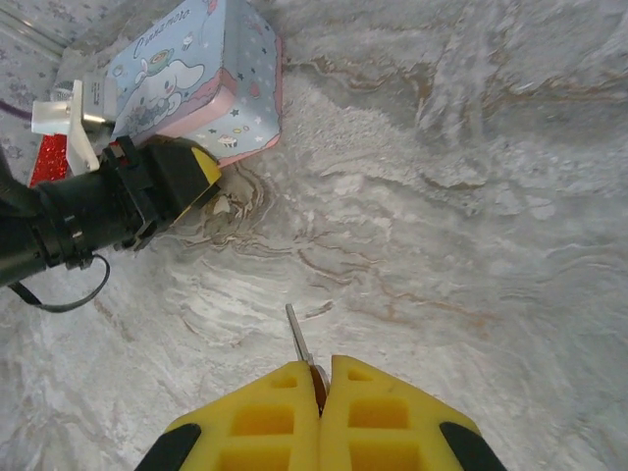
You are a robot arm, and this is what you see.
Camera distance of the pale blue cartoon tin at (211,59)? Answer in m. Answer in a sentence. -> Relative to the camera, the pale blue cartoon tin at (211,59) sits at a depth of 0.286 m.
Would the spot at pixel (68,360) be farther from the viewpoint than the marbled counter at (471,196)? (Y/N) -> Y
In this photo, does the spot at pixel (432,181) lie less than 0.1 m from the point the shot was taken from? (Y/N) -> N
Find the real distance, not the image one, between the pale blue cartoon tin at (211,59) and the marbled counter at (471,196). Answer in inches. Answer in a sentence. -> Taking depth into account, the pale blue cartoon tin at (211,59) and the marbled counter at (471,196) are 8.3 in apart.
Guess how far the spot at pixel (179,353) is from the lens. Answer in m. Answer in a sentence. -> Along the camera's viewing axis, the spot at pixel (179,353) is 0.336 m out.
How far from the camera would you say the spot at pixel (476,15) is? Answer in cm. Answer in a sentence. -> The distance between the lens and the spot at pixel (476,15) is 25.5 cm.
